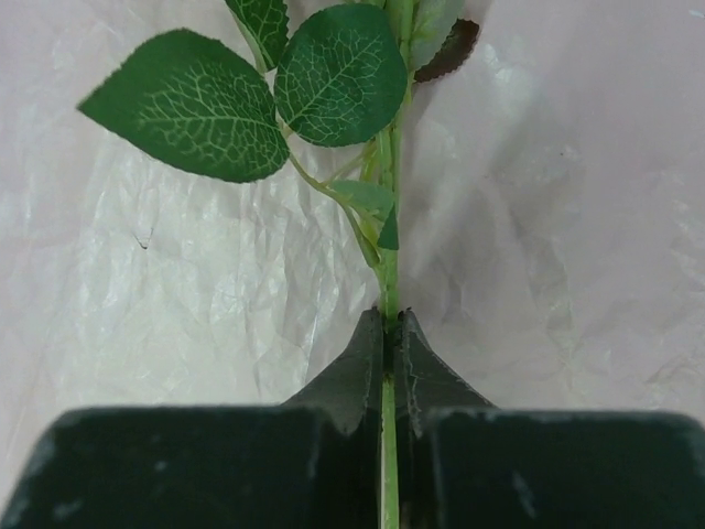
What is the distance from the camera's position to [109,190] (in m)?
0.15

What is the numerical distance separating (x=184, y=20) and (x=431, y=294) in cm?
10.6

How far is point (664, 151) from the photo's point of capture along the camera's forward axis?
0.14 meters

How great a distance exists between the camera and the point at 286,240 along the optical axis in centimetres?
14.7

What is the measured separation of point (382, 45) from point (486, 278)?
75mm

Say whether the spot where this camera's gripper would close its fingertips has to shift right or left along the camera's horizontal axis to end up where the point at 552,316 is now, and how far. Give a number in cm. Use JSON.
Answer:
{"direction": "right", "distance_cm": 5.3}

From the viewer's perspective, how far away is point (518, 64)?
135 millimetres

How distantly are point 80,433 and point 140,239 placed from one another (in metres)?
0.12

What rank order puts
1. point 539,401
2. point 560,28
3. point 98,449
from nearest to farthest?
point 98,449, point 560,28, point 539,401

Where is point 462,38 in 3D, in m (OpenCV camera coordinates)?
(0.030, -0.062, 0.128)

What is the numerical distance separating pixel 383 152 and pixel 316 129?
25 millimetres

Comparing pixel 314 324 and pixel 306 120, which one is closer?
pixel 306 120

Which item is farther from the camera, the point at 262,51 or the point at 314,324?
the point at 314,324

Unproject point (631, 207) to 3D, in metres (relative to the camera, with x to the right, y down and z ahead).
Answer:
(0.087, -0.018, 0.140)

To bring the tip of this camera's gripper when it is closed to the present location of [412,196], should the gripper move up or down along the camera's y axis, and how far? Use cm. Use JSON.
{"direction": "up", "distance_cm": 3.8}

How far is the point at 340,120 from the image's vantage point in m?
0.11

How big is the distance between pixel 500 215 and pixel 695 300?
7.1 cm

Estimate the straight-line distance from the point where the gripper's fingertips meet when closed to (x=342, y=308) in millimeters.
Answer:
15

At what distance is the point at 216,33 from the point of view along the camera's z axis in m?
0.14

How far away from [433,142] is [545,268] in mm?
53

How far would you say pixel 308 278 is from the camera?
0.15 metres

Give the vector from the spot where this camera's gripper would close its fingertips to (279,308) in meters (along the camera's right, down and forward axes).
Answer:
(-0.034, -0.004, 0.002)

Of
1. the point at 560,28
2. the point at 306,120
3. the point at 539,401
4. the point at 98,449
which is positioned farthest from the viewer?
the point at 539,401

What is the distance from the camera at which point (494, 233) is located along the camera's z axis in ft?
0.47

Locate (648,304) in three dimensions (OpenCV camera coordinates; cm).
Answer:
(9.6, 1.3, 14.5)

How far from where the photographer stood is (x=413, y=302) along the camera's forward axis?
15.0 centimetres
